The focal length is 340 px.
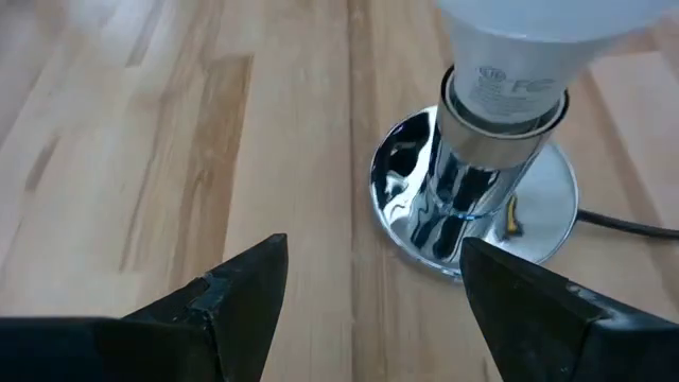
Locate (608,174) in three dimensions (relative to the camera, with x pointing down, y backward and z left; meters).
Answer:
(-0.009, -0.177, -0.137)

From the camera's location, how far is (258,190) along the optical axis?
19.9cm

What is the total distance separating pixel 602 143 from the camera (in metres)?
0.18

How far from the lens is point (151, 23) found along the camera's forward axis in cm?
28.4

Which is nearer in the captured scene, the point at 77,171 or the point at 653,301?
the point at 653,301

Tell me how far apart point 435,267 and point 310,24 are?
20.0 cm

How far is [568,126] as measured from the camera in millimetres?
192

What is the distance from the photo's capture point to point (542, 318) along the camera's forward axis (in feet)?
0.23

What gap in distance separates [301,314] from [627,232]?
0.528ft

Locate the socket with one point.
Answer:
[472, 191]

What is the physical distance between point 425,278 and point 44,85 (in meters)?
0.32

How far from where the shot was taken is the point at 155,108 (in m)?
0.24

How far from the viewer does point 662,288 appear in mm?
151

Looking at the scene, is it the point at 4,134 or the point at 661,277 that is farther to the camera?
the point at 4,134

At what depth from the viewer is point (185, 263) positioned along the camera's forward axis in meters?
0.18

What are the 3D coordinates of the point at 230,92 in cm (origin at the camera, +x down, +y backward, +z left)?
(-6.8, -23.7, 7.8)

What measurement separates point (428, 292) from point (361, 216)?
0.05 m

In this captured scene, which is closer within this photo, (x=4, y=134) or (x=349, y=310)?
(x=349, y=310)
